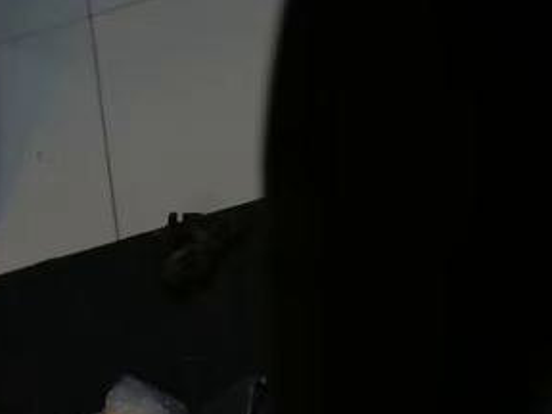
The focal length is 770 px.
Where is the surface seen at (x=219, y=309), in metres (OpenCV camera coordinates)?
(-0.065, 0.123, 0.895)

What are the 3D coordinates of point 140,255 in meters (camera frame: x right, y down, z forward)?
(-0.169, 0.064, 0.971)

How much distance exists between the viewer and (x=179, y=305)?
908 mm

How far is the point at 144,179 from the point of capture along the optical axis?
3.506 ft

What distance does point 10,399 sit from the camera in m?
0.87

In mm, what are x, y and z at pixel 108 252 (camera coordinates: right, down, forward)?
(-214, 60, 986)

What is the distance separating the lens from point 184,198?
1030mm

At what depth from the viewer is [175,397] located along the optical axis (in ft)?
2.71

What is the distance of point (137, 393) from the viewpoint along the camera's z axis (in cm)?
77.2

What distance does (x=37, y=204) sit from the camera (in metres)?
1.08

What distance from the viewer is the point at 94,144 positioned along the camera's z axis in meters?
1.13

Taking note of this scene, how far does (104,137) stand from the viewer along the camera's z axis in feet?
3.74
